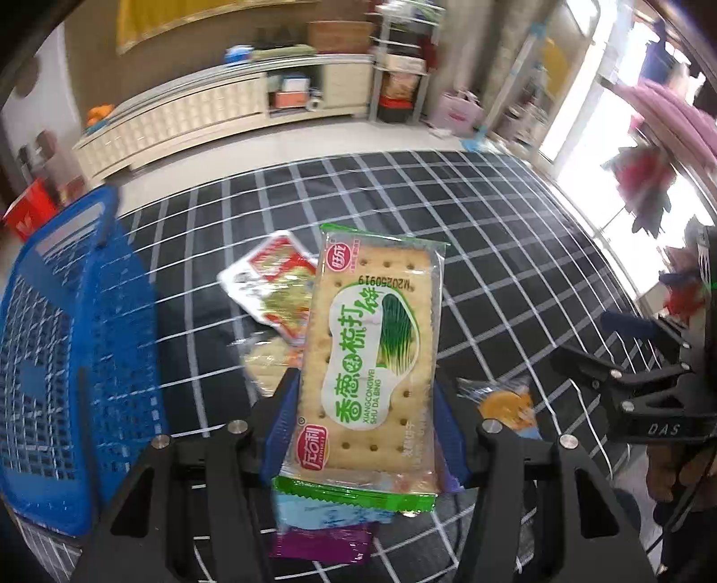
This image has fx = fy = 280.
<question>Estimate the true distance between point (319, 433) and point (473, 355). [inches]</question>
<answer>7.4</answer>
<question>What is the Euclidean distance between the green-edged soda cracker pack seen at (368, 358) and point (155, 369), in inches? Don't guess: give "N/A" if it isn't shown.</question>
<answer>8.7</answer>
